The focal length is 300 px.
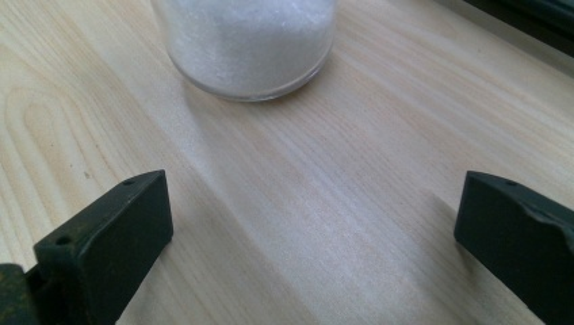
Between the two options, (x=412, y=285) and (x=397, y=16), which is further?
(x=397, y=16)

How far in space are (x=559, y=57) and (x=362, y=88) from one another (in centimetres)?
12.7

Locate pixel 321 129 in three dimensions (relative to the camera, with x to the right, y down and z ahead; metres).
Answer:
(0.019, -0.018, 0.160)

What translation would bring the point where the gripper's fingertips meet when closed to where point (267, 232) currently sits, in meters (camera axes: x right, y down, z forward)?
(-0.018, 0.025, 0.022)

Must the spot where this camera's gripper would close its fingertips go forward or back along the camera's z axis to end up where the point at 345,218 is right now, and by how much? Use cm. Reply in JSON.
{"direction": "forward", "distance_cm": 2.5}

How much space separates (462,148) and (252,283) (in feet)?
0.413

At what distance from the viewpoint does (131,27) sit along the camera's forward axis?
0.649 ft

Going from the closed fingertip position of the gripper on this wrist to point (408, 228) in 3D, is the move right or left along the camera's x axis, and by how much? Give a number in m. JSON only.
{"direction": "right", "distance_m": 0.047}

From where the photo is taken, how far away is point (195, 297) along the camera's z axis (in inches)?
4.78

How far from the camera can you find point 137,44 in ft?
0.625

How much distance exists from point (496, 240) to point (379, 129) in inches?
3.47

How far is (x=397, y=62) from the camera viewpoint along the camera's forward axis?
0.598 feet

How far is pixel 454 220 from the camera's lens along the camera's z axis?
0.136 metres

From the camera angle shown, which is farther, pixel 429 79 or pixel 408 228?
pixel 429 79

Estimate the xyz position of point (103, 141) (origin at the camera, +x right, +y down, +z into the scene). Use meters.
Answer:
(-0.098, -0.011, 0.156)

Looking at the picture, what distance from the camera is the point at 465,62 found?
0.598 feet

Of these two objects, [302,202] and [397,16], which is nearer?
[302,202]

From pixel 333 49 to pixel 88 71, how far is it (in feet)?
0.501

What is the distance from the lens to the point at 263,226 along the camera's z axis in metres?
0.135

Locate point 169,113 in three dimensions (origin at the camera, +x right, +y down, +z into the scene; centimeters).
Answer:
(-6.5, -2.8, 16.5)

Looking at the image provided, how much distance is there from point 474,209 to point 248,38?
0.105m

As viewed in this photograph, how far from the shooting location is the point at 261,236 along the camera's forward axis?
13.3 centimetres

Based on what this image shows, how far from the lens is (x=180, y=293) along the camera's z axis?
0.122 metres

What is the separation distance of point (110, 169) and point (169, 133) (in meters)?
0.034

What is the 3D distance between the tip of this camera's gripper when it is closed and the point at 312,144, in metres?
0.046
